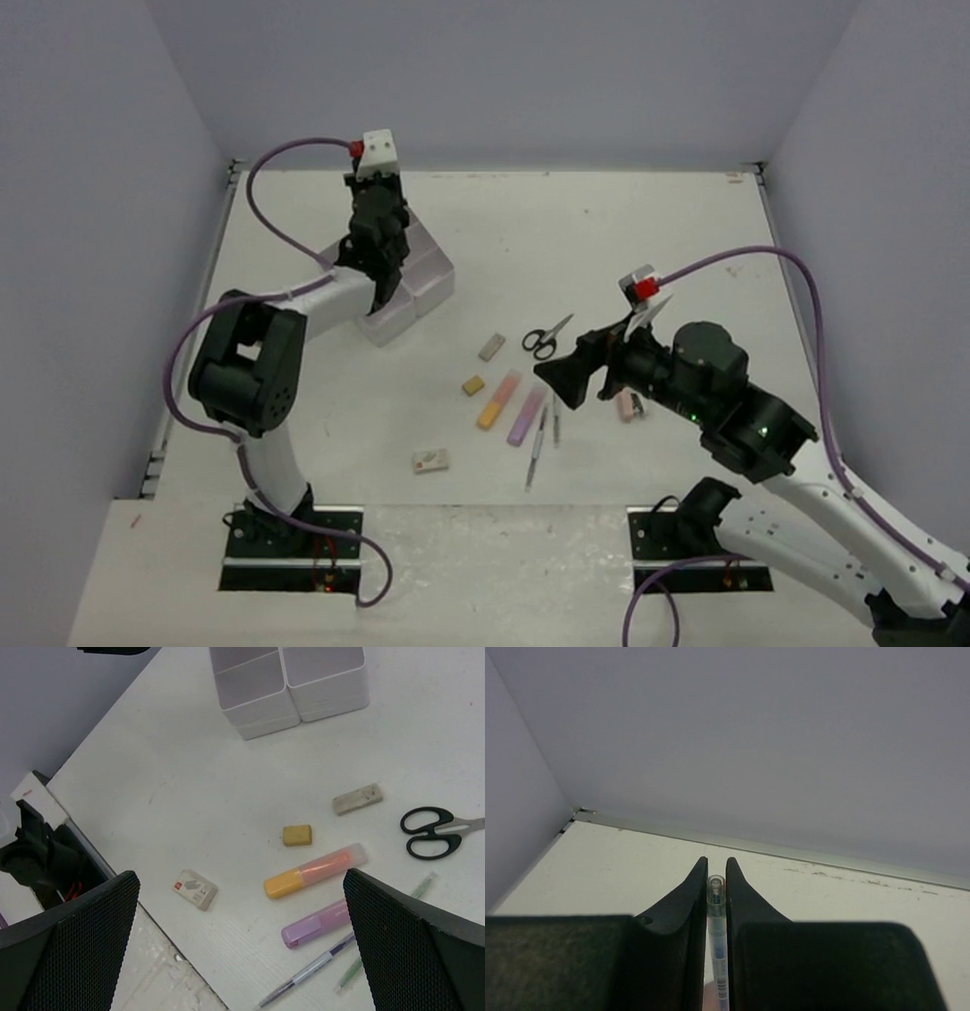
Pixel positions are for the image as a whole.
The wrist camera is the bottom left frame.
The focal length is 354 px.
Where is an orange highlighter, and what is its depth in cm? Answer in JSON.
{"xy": [313, 870], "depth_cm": 38.8}
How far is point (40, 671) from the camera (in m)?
0.635
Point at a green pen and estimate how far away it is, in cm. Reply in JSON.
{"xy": [351, 971], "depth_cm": 34.6}
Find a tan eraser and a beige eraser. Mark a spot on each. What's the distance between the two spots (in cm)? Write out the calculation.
Tan eraser: pixel (297, 835), depth ≈ 41.4 cm
Beige eraser: pixel (358, 798), depth ≈ 40.5 cm
Offset in the image plane ≈ 8.1 cm
Depth offset = 41.4 − 40.5 = 0.9 cm
Total distance = √(offset in the image plane² + depth offset²) = √(8.1² + 0.9²) = 8.1 cm
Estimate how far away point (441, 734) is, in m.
0.404
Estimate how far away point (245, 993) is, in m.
0.380
